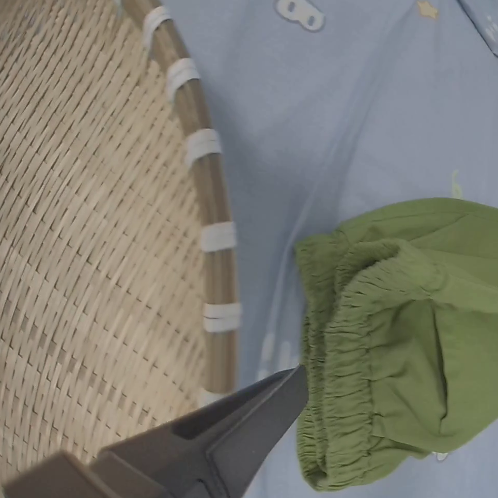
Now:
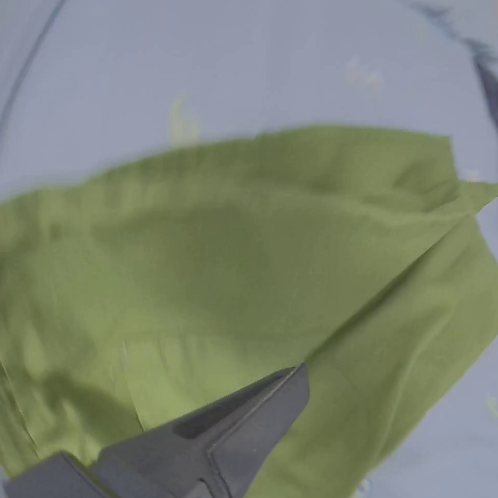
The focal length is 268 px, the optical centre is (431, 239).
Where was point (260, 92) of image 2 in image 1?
[482, 182]
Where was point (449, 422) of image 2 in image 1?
[496, 429]
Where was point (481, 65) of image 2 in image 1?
out of view
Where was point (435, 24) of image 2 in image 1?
out of view
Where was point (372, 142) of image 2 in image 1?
out of view
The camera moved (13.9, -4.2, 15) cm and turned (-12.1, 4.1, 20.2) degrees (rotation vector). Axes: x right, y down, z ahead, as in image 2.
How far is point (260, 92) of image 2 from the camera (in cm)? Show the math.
Match in image 1: (482, 182)
Lens distortion: too large to triangulate
Depth: about 17.6 cm
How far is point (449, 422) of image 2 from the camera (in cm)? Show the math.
Match in image 1: (496, 429)
Lens distortion: too large to triangulate
Depth: about 27.5 cm
